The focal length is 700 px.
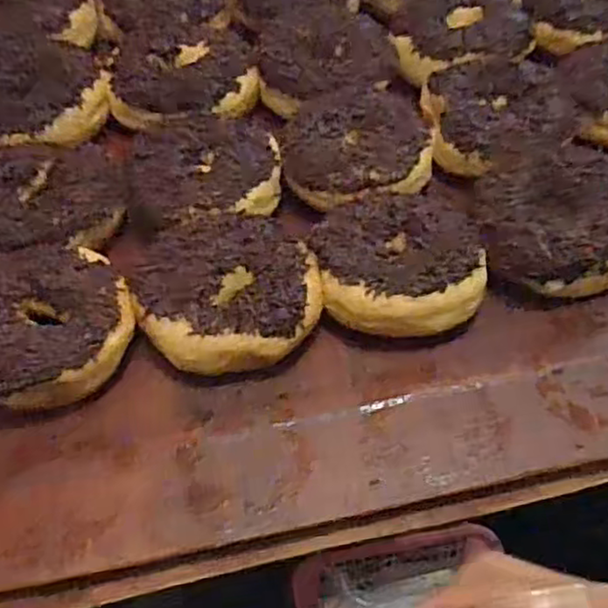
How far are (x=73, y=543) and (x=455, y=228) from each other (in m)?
0.245

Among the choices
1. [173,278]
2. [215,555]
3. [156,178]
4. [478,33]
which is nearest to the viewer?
[215,555]

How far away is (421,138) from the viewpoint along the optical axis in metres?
0.420

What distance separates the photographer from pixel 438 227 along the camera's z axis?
37.6cm

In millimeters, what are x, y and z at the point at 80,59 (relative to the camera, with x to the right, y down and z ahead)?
(-147, -158, 487)

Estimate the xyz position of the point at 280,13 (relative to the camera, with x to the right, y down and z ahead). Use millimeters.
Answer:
(-16, -201, 514)

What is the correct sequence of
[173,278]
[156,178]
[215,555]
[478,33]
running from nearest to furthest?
[215,555], [173,278], [156,178], [478,33]

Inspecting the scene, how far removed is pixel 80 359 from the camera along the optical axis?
344 millimetres

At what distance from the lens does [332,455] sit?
0.329 meters

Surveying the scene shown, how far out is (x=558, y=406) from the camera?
344 mm

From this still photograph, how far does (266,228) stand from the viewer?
15.07 inches

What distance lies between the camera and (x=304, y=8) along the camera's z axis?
20.31 inches

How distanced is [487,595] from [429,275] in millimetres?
164

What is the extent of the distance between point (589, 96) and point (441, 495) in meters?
0.278

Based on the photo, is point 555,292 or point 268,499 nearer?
point 268,499

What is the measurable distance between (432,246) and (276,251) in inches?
3.18

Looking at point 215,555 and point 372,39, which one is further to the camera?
point 372,39

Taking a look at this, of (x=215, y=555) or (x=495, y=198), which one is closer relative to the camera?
(x=215, y=555)

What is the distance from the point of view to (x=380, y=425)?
1.113 ft

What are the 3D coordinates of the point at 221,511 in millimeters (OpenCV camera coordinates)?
(-38, 97, 321)

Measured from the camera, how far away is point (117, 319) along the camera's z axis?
0.361m

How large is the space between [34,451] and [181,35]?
11.82 inches
